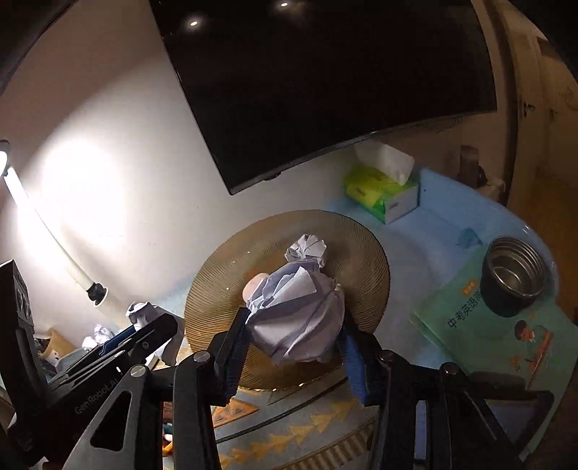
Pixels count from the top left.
Of the point at x=206, y=205 and the point at x=263, y=118, nearest the camera position is the point at x=263, y=118.
The segment joining the point at x=359, y=343 and the point at x=411, y=122 has a length of 16.1in.
The distance from the point at x=263, y=118 to the point at x=156, y=280 is 14.2in.
The point at x=343, y=98 lies at a distance from the point at x=206, y=205 of about 11.3in.
Measured from the camera, the point at x=343, y=98 is 9.8in away.
The camera depth at the point at x=411, y=122 is 12.2in.
Along the camera's viewing axis, the point at x=156, y=280 is 15.5in out.
The estimated depth of the point at x=359, y=343 from the camera is 3.3in.
